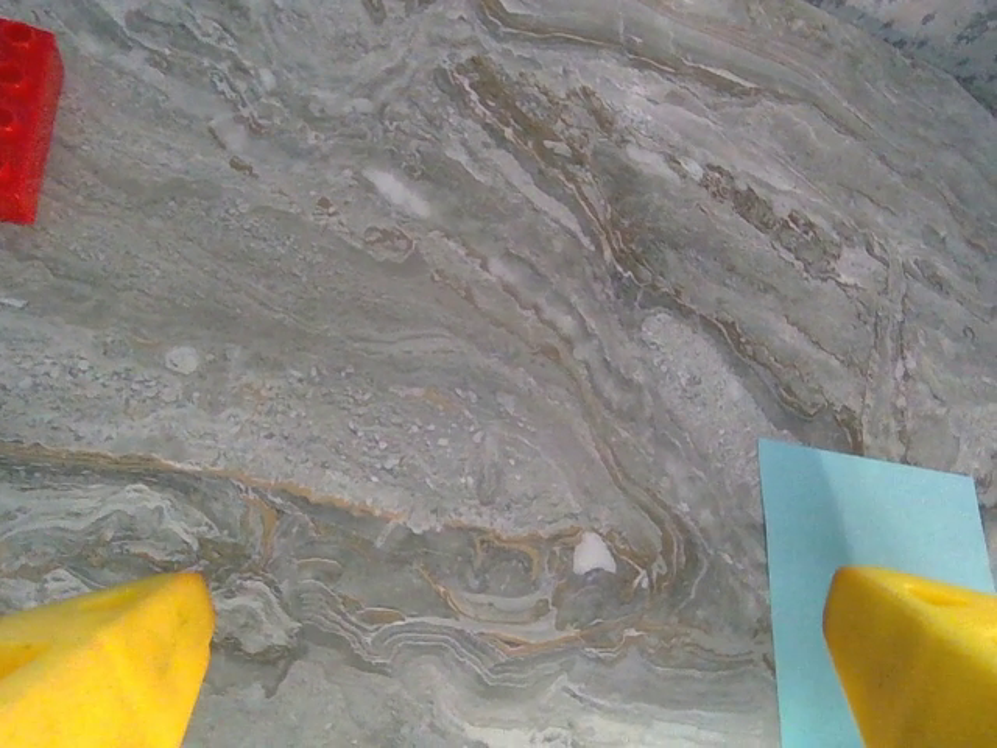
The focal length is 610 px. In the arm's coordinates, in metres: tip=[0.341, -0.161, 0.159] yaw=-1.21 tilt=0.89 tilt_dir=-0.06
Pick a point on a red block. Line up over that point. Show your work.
Red block: at (24, 117)
Spot straight below the gripper: (330, 598)
Gap right in the picture ~ -0.117 m
Gap up in the picture ~ 0.144 m
Picture right, in the arm's axes = (cos(yaw), sin(yaw)) = (cos(-1.21), sin(-1.21)) = (0.353, -0.936)
Picture up, in the arm's axes = (-sin(yaw), cos(yaw)) = (0.936, 0.353)
Move = gap right * picture right + gap up * picture up = -0.117 * (0.353, -0.936) + 0.144 * (0.936, 0.353) = (0.093, 0.160) m
Goal = tip + move = (0.341, -0.161) + (0.093, 0.160) = (0.434, -0.001) m
Length of the move = sqrt(0.093**2 + 0.160**2) = 0.185 m
Already lined up (within 0.02 m)? 0.185 >= 0.02, so no
